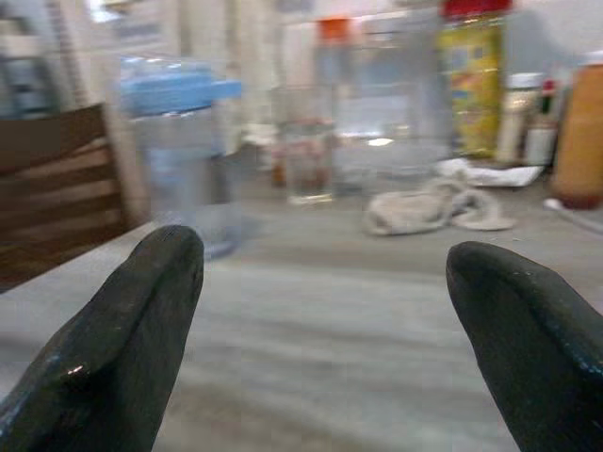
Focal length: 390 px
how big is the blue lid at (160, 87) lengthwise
10.2 centimetres
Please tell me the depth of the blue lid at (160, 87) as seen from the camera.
31.9 centimetres
